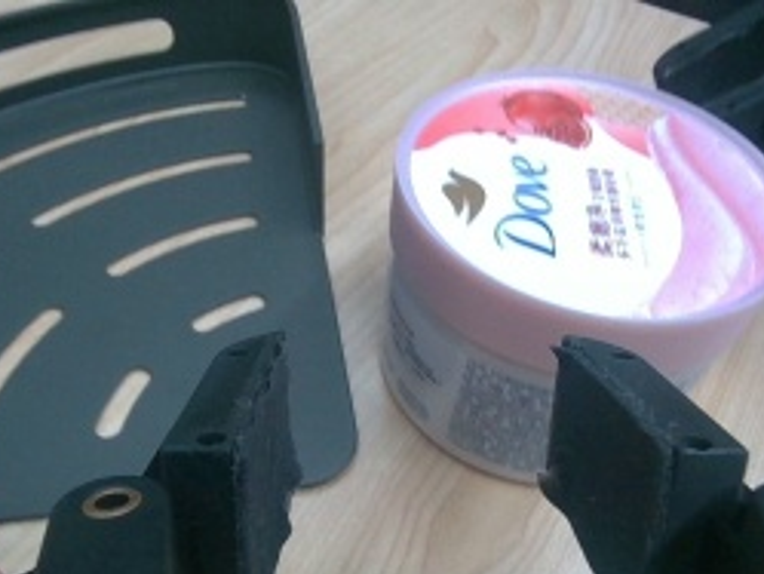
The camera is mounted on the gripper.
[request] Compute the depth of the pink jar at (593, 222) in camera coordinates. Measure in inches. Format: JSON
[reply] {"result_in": 5.9}
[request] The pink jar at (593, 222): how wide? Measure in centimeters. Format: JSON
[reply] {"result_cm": 11.3}
